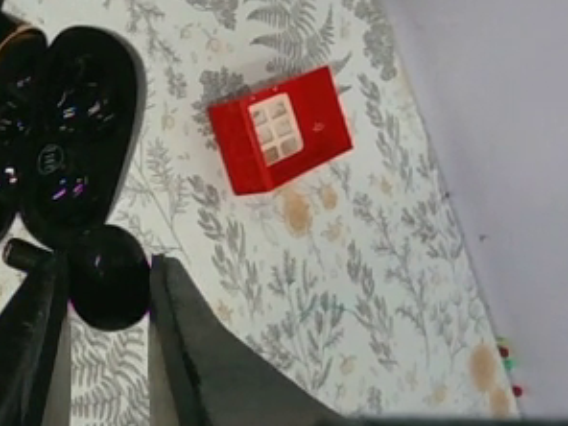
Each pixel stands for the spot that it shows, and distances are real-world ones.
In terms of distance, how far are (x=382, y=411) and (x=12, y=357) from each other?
60.7 centimetres

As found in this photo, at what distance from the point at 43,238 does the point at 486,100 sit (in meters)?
0.60

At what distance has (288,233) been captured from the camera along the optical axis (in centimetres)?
61.4

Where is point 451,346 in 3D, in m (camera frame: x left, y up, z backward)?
(-0.135, -0.111, -0.745)

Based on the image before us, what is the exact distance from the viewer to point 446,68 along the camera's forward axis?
2.415ft

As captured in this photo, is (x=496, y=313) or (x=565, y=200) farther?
(x=496, y=313)

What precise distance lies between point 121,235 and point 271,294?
1.493 ft

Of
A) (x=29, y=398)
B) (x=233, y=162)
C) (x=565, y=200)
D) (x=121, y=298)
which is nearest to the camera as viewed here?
(x=29, y=398)

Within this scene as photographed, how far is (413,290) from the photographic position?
2.343 feet

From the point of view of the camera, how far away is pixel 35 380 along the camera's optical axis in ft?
0.29

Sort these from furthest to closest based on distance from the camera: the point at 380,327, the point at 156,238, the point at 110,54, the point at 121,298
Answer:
1. the point at 380,327
2. the point at 156,238
3. the point at 110,54
4. the point at 121,298

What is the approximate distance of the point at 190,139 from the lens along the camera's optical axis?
0.55m

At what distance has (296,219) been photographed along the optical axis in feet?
2.04

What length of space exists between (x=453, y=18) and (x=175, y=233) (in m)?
0.32

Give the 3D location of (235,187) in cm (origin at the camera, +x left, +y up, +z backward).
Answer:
(3.6, 1.8, -57.5)

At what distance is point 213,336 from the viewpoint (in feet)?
0.34

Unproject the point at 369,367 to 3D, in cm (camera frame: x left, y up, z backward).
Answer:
(-6.1, -11.7, -66.6)

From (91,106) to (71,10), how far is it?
351mm

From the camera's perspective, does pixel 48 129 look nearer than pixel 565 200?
Yes

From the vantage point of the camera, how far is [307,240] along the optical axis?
62.8 centimetres

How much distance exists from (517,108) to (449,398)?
9.62 inches

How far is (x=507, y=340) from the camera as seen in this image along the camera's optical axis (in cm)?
82.3
